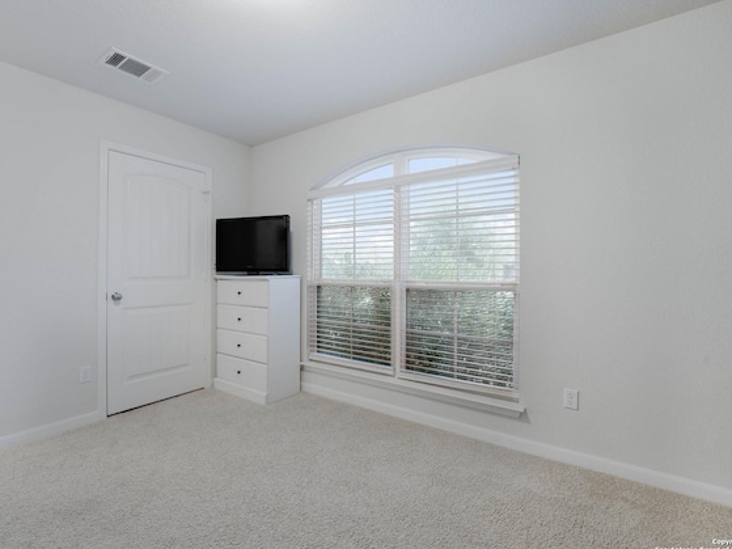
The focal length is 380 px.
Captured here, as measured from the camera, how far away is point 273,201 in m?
3.70

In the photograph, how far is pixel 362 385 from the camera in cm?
312

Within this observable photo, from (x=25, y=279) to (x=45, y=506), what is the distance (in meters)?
1.40

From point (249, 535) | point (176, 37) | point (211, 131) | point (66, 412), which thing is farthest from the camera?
point (211, 131)

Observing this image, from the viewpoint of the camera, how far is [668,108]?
2004mm

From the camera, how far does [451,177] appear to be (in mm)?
2672

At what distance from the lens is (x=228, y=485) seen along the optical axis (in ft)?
6.27

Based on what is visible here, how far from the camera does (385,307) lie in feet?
9.97

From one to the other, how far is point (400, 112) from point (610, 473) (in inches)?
104

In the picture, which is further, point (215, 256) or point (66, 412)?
point (215, 256)

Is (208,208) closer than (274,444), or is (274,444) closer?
(274,444)

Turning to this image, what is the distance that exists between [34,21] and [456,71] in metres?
2.36

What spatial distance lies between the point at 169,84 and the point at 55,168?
0.95 metres

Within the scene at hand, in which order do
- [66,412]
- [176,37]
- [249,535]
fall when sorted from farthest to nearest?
[66,412]
[176,37]
[249,535]

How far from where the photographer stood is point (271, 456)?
2224mm

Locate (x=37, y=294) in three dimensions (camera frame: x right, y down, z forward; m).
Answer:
(-2.15, 0.13, 2.38)

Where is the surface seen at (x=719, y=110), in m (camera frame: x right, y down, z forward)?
(1.68, -0.78, 1.90)

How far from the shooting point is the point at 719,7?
189cm

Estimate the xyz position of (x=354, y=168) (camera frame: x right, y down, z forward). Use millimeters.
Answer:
(-104, -898, 3221)

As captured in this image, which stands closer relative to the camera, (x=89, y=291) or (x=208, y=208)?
(x=89, y=291)

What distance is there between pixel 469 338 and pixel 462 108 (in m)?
1.56

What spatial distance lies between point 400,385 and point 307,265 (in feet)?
4.40

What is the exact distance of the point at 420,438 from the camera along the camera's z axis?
2546 millimetres
